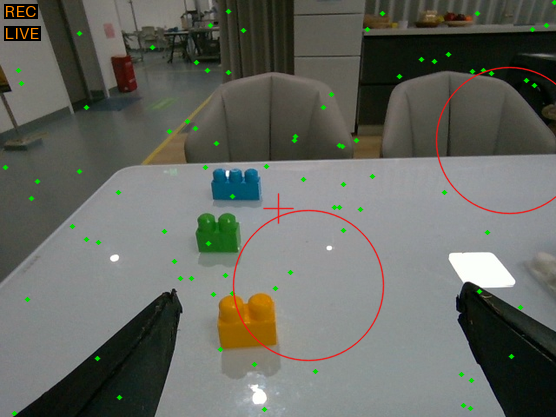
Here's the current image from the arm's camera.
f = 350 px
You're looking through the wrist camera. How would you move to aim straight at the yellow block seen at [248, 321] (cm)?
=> Left by 4.1 cm, then down by 21.8 cm.
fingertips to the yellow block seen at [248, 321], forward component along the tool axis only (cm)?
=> 18.9 cm.
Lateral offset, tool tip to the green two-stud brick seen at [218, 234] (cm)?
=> Left by 9.9 cm.
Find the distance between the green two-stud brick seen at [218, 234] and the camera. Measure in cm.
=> 53.4 cm.
